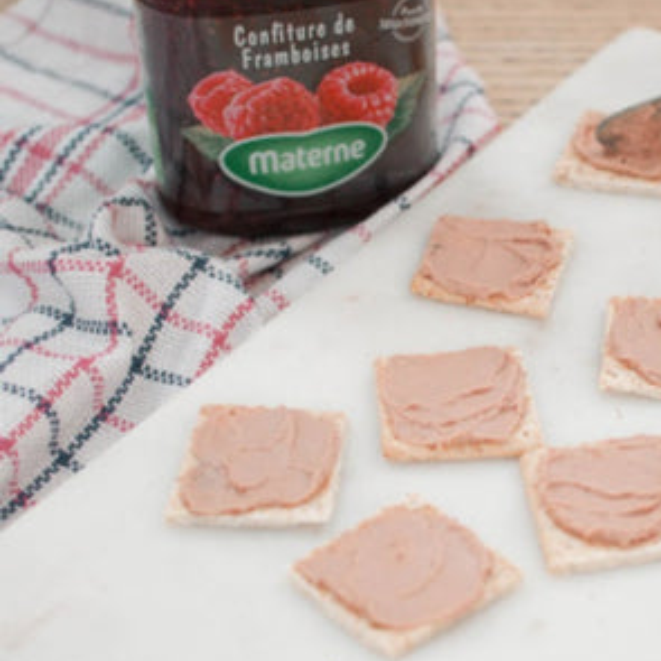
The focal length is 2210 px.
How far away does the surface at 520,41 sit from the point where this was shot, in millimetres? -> 755mm.
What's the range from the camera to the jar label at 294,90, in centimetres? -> 61.1cm.
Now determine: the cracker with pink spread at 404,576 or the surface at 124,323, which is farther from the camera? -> The surface at 124,323.
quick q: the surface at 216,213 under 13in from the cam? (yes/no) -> No.
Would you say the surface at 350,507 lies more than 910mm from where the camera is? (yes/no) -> No.
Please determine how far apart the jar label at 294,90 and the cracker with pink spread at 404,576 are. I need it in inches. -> 6.1in.
